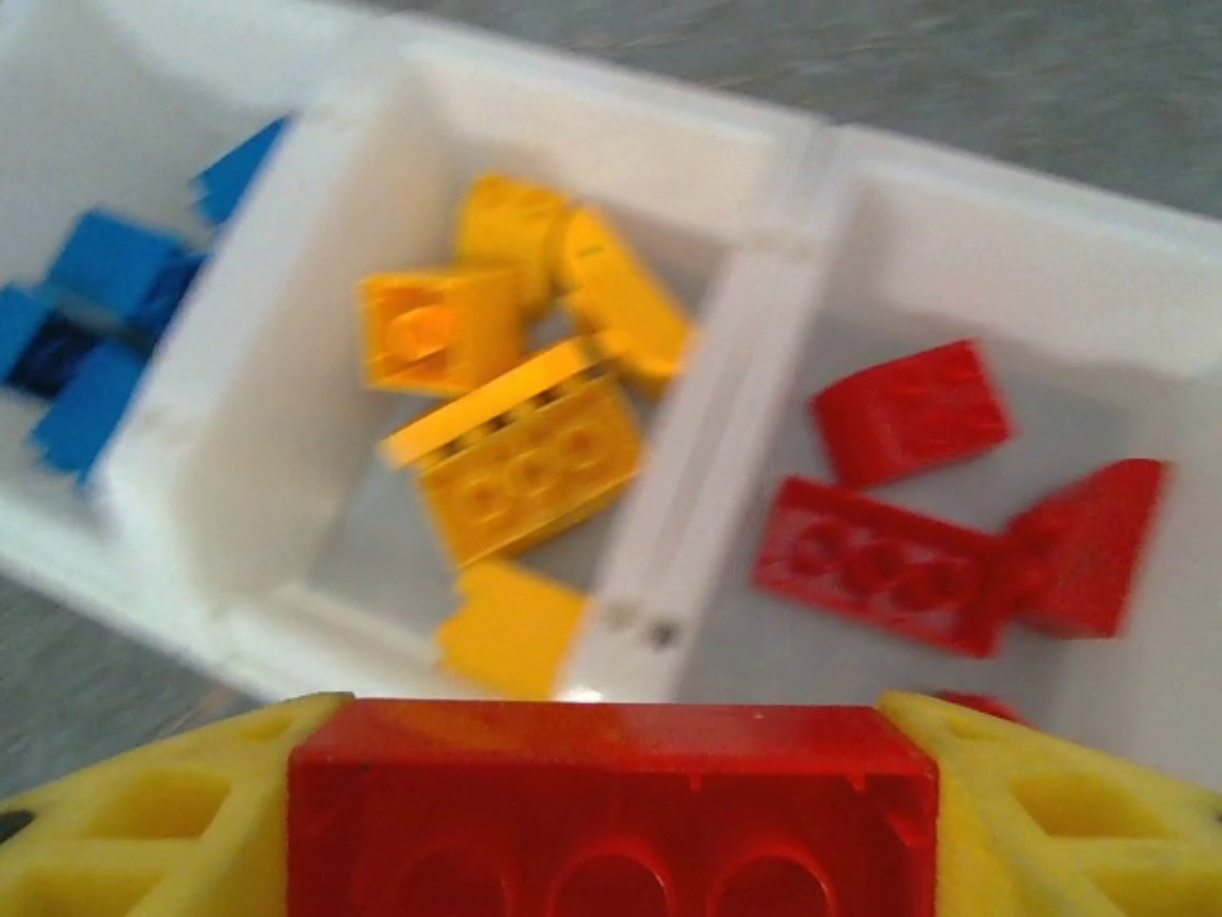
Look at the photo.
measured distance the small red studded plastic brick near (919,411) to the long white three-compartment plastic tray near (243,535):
189 millimetres
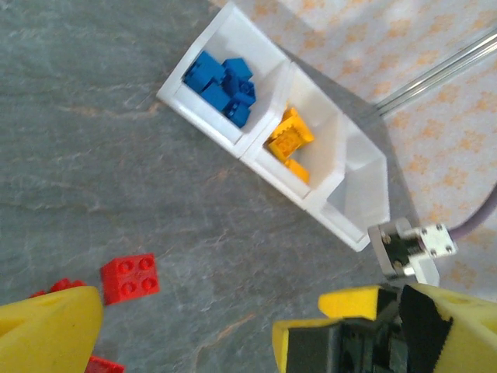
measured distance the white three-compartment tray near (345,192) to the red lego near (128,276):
423 millimetres
